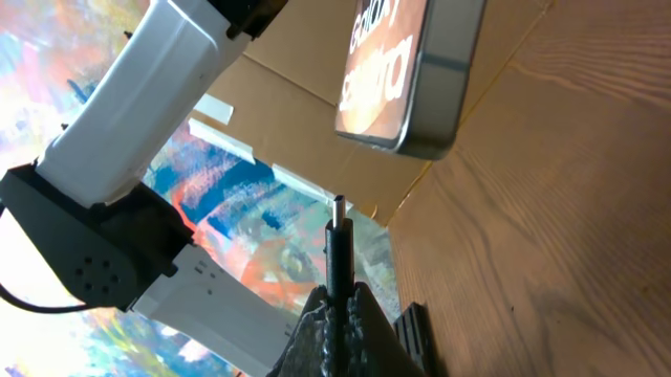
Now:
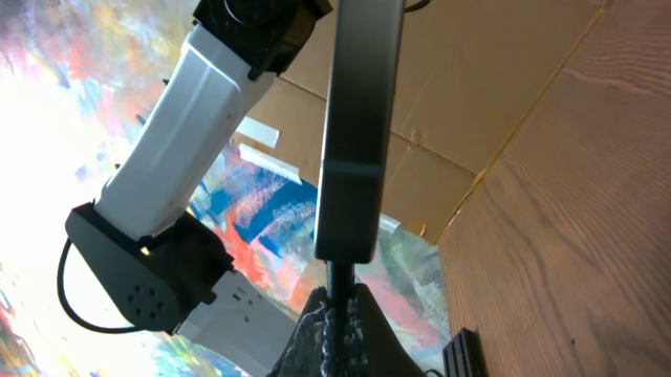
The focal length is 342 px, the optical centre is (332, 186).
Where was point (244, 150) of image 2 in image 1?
[195, 125]
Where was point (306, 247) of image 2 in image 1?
[258, 228]
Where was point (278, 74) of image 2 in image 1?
[252, 39]
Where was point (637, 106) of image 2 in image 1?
[572, 100]
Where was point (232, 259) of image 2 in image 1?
[192, 232]
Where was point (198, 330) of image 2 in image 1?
[156, 304]
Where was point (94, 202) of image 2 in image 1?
[36, 163]
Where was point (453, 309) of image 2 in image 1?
[403, 286]
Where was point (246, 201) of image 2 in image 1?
[195, 180]
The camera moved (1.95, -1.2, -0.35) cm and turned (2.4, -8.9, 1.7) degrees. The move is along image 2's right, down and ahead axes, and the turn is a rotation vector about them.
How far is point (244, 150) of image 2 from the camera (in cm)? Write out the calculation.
Match in image 1: (195, 125)
Lens distortion: small
With the camera's turn undone = (195, 125) rotated by (-2.4, 8.9, -1.7) degrees = (253, 145)
Disparity in x = 253 - 244 = 9 px, too small to triangulate
Depth by eye ≈ 87.8 cm
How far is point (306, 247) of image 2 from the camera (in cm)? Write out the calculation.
Match in image 1: (258, 228)
Lens distortion: small
With the camera's turn undone = (258, 228) rotated by (-2.4, 8.9, -1.7) degrees = (313, 243)
Disparity in x = 313 - 306 = 7 px, too small to triangulate
Depth by eye ≈ 97.4 cm
